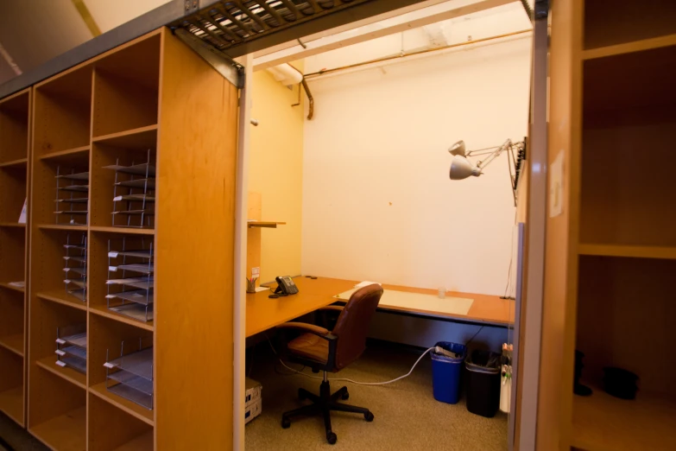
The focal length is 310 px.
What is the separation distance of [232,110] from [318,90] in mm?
2825

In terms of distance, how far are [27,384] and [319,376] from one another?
1992 mm

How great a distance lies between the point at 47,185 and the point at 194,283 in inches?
48.4

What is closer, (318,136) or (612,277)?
(612,277)

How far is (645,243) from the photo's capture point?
29.0 inches

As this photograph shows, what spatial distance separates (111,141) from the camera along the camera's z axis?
1.34m

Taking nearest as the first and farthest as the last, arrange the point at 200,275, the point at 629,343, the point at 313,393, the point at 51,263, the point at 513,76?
the point at 629,343
the point at 200,275
the point at 51,263
the point at 313,393
the point at 513,76

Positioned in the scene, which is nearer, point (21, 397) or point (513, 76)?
point (21, 397)

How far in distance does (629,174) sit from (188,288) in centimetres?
144

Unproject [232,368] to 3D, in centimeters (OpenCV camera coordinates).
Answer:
(-51, 69, 147)

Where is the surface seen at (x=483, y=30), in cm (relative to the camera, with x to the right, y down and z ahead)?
(143, -191, 299)

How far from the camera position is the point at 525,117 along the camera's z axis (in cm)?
288

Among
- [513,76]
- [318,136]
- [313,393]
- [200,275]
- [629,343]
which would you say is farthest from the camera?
[318,136]

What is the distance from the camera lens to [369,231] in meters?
3.62

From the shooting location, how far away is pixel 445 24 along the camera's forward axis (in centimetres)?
300

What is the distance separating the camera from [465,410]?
91.6 inches

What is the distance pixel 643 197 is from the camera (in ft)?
2.44

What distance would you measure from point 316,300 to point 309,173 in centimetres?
193

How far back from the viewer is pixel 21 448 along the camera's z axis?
1694 mm

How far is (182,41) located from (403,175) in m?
2.63

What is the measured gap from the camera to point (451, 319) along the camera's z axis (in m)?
2.31

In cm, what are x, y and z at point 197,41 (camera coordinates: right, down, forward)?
(-57, -74, 123)

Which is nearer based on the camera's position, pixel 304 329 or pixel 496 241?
pixel 304 329
